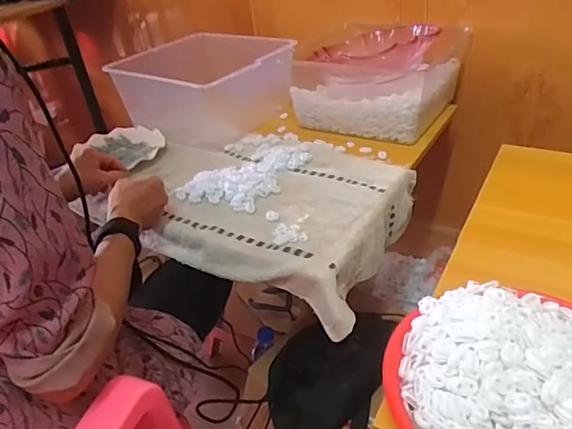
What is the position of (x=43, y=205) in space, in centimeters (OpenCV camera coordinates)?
(-19.5, -0.7, 39.3)

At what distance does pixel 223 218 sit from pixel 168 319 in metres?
0.164

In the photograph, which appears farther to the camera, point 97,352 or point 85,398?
point 85,398

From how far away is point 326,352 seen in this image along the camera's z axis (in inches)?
30.90

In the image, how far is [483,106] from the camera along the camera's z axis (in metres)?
0.993

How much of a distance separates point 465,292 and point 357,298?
472 mm

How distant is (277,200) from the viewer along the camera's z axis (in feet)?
2.451

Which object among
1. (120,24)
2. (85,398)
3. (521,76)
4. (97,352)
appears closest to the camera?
(97,352)

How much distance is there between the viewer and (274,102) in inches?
38.49

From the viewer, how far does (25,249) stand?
37.3 cm

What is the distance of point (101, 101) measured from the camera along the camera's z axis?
1.421 m

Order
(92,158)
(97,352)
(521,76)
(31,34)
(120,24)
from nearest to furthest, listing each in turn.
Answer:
(97,352)
(92,158)
(521,76)
(120,24)
(31,34)

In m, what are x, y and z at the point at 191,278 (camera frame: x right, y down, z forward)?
(-0.148, 0.100, 0.770)

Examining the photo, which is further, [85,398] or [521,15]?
[521,15]

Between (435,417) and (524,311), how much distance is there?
0.142 metres

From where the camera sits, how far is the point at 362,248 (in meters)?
0.681

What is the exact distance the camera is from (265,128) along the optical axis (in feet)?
3.292

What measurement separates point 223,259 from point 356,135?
1.248 ft

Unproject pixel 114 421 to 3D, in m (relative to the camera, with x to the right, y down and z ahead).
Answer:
(-0.167, 0.201, 0.475)

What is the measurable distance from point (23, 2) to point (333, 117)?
0.824 meters

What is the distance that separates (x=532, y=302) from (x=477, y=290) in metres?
0.054

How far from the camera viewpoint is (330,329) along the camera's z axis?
0.631 m

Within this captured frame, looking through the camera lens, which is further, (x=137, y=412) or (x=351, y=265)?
(x=351, y=265)
